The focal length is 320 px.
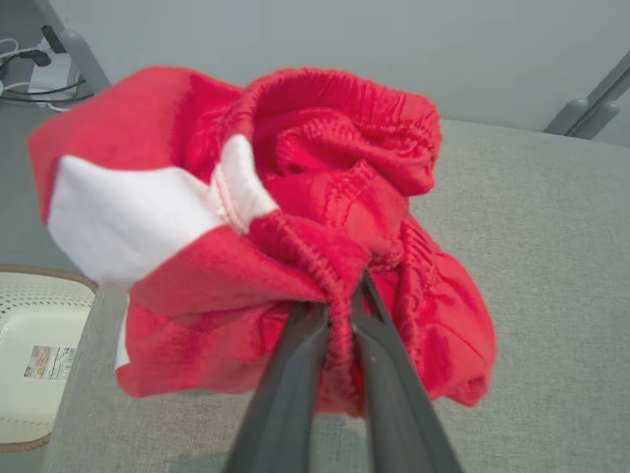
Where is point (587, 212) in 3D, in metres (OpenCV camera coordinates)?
(0.274, -0.024, 0.298)

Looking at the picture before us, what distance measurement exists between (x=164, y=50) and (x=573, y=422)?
2.478 ft

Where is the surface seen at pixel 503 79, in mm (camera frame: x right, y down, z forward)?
(342, -286, 549)

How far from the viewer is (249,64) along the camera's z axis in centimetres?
59.4

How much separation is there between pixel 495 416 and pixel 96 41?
800 millimetres

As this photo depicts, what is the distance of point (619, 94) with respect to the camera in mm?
546

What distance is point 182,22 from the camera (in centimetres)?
53.8

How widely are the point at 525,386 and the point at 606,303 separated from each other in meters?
0.11

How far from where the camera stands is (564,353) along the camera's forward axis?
234 mm

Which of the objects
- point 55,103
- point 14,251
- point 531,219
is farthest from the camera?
point 55,103

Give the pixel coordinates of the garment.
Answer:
(332, 150)

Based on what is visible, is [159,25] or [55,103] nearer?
[159,25]

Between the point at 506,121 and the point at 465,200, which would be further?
the point at 506,121

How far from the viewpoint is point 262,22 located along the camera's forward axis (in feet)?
1.71

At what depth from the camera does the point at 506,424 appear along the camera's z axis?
214mm

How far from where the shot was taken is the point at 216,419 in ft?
0.68

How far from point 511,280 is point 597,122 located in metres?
0.60

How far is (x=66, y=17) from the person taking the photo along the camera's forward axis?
1.815ft
